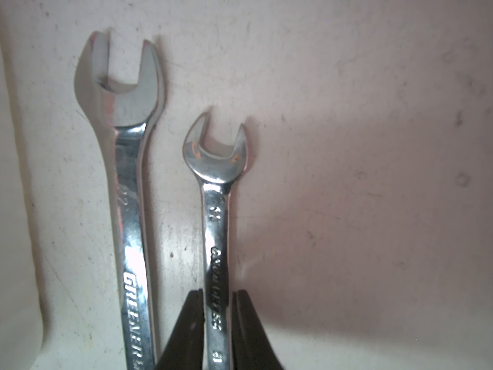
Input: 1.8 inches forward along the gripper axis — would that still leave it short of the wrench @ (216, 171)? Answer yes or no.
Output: No.
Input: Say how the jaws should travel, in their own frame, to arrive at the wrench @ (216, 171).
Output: Left 0.1 inches / up 2.0 inches / forward 0.9 inches.
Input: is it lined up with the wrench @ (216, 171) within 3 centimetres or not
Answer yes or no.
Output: No.
